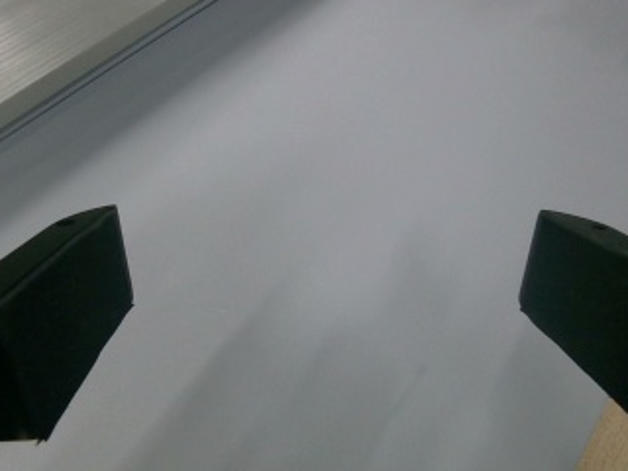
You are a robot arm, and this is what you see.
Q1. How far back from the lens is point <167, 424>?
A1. Point <167, 424> sits 0.120 m from the camera.

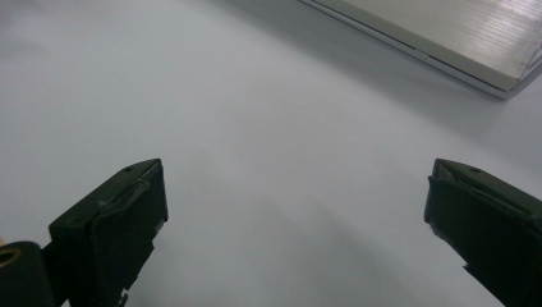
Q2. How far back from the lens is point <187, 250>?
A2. Point <187, 250> sits 0.129 m from the camera.

